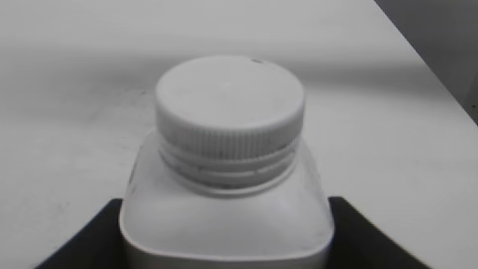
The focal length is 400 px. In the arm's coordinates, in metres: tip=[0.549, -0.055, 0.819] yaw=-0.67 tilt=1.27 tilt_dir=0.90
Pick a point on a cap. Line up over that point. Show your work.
Cap: pixel (230, 103)
Going straight down, the gripper lands at: (226, 229)
Offset right in the image ≈ 0.000 m
Offset up in the image ≈ 0.001 m
Image right, in the arm's axes = (cos(yaw), sin(yaw)) = (cos(-0.67), sin(-0.67)) = (0.784, -0.621)
Image up, in the arm's axes = (-sin(yaw), cos(yaw)) = (0.621, 0.784)
Move = offset right × image right + offset up × image up = 0.000 × (0.784, -0.621) + 0.001 × (0.621, 0.784) = (0.001, 0.001) m
Goal = tip + move = (0.549, -0.055) + (0.001, 0.001) = (0.550, -0.054) m
Length of the move = √(0.001² + 0.001²) = 0.001 m
Lined up to begin with (within 0.02 m)? 0.001 < 0.02, so yes
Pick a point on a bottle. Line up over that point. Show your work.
Bottle: pixel (225, 238)
Going straight down, the gripper lands at: (226, 229)
Offset right in the image ≈ -0.001 m
Offset up in the image ≈ -0.017 m
Image right, in the arm's axes = (cos(yaw), sin(yaw)) = (cos(-0.67), sin(-0.67)) = (0.784, -0.621)
Image up, in the arm's axes = (-sin(yaw), cos(yaw)) = (0.621, 0.784)
Move = offset right × image right + offset up × image up = -0.001 × (0.784, -0.621) + (-0.017) × (0.621, 0.784) = (-0.011, -0.013) m
Goal = tip + move = (0.549, -0.055) + (-0.011, -0.013) = (0.538, -0.068) m
Length of the move = √((-0.011)² + (-0.013)²) = 0.017 m
Lined up to begin with (within 0.02 m)? 0.017 < 0.02, so yes
